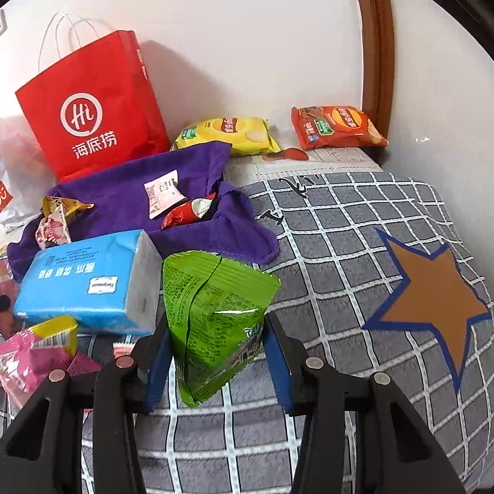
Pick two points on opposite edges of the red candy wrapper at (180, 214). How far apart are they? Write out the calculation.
Real size: about 5.3 cm
Edge pixels: (163, 220), (211, 205)
Size in the image = sqrt((211 - 163)^2 + (220 - 205)^2) = 50 px
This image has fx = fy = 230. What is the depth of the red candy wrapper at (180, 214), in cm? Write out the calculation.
Depth = focal length * real size / size in the image = 230 * 5.3 / 50 = 24.4 cm
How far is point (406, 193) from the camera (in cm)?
26.3
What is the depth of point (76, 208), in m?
0.316
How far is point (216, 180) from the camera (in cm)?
26.4
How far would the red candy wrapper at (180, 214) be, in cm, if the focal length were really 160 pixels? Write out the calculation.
Depth = focal length * real size / size in the image = 160 * 5.3 / 50 = 17.0 cm
